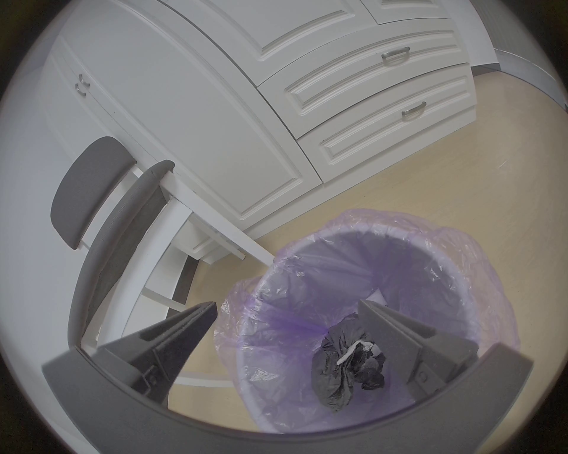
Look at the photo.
**Please tell me the depth of point [210, 172] as seen from the camera. Round it. Tell me briefly.**
It's 0.48 m away.

**Straight-line distance, point [402, 254] to point [315, 193]? Round it. Tell me briefly.**
Roughly 0.46 m.

**the depth at point [402, 254]? Round it. Tell me briefly.**
0.12 m.

**Less than 0.2 m between the lens and point [283, 199]? Reply YES or NO.**
NO

